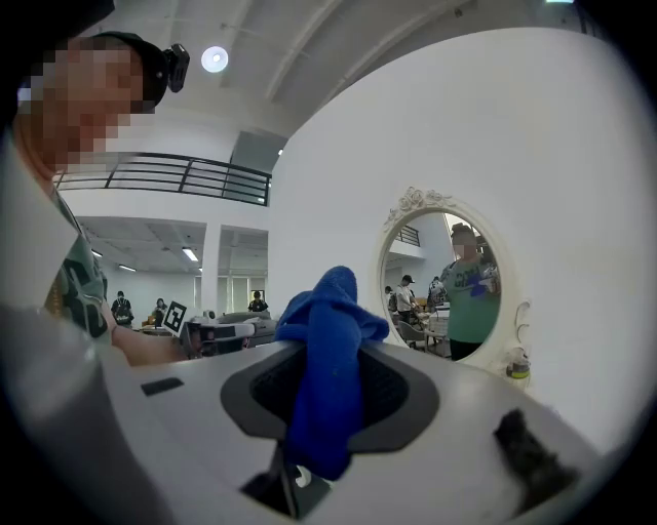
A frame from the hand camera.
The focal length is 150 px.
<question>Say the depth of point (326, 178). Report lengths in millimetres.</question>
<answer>About 1084 millimeters.</answer>
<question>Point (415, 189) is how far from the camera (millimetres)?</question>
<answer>Point (415, 189) sits about 515 millimeters away.</answer>
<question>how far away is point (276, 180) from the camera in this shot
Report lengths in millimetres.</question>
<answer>Depth: 2346 millimeters.</answer>
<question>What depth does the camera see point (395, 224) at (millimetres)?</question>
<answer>I'd estimate 596 millimeters.</answer>
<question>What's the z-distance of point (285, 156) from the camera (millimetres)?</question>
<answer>The depth is 2108 millimeters.</answer>
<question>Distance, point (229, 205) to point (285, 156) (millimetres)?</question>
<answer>Straight line: 1203 millimeters.</answer>
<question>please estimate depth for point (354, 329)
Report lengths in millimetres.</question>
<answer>Somewhere near 92 millimeters.</answer>
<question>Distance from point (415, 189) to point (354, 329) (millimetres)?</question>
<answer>The distance is about 611 millimeters.</answer>
